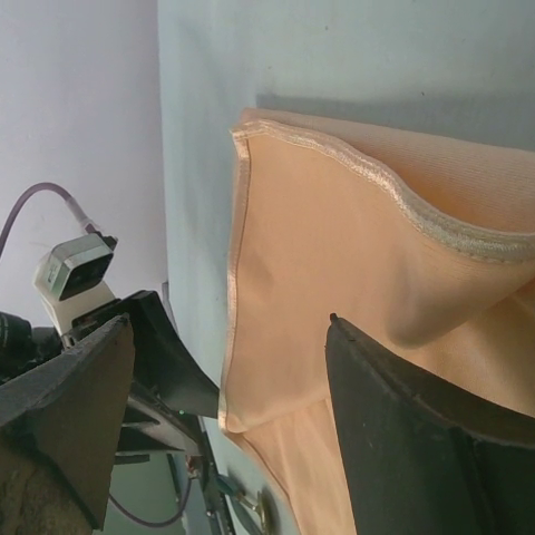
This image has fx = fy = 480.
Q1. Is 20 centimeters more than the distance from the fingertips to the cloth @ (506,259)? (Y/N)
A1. Y

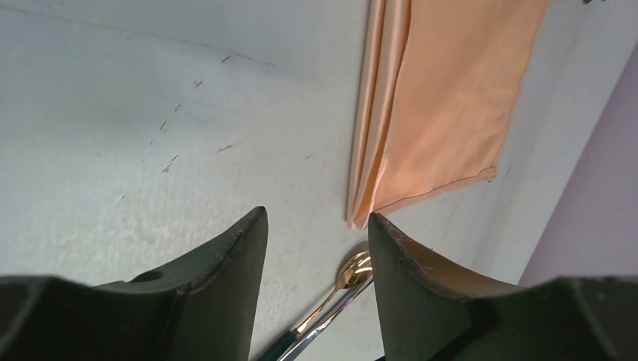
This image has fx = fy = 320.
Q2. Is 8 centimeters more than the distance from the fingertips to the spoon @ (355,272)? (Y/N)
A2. N

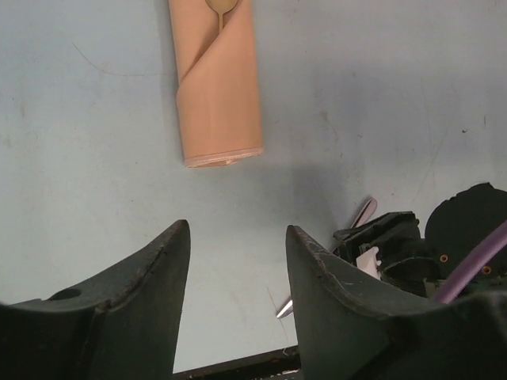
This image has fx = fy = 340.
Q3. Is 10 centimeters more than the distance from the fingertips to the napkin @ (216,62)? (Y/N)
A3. N

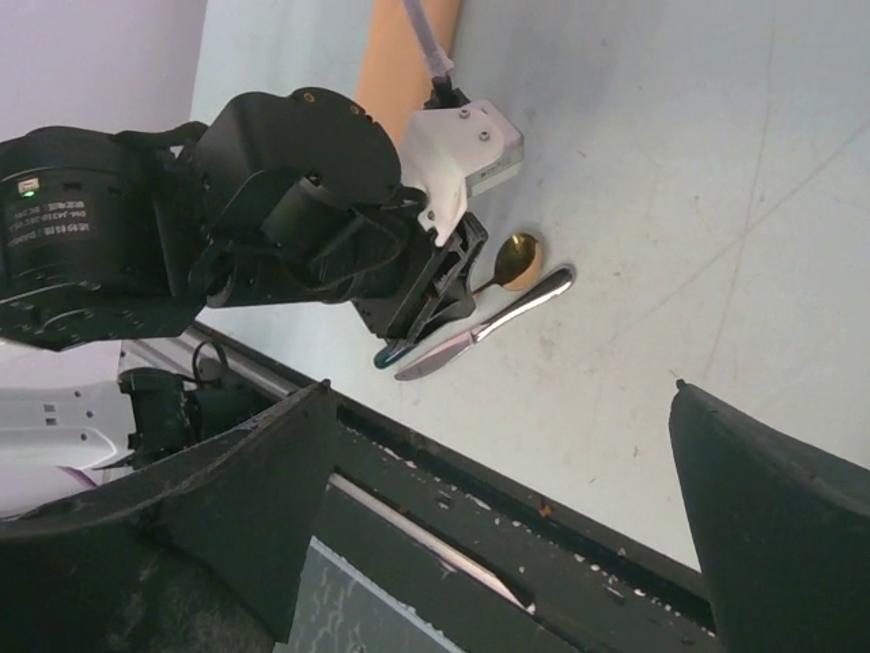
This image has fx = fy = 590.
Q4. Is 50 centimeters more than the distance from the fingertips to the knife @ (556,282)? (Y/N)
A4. Y

